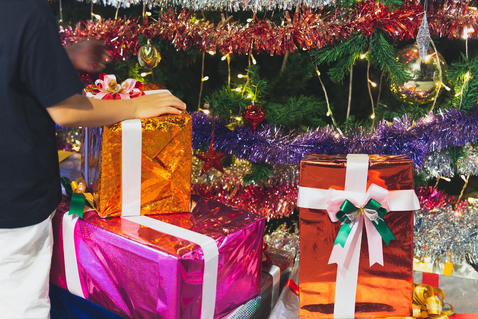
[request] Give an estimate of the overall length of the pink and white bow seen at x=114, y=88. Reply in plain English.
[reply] It measures roughly 0.15 m.
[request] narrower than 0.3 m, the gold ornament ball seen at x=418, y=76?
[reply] yes
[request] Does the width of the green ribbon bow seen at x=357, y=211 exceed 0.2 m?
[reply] no
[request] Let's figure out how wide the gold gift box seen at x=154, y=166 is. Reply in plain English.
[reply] Roughly 0.24 m.
